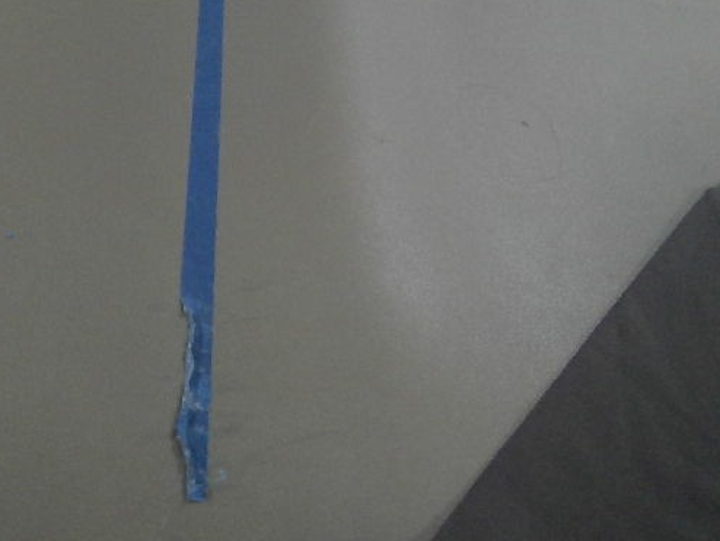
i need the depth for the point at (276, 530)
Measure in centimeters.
16.8 cm
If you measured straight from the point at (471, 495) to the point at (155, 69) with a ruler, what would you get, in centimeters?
18.5 cm
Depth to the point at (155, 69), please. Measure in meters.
0.252 m
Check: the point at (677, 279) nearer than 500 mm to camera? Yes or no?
Yes
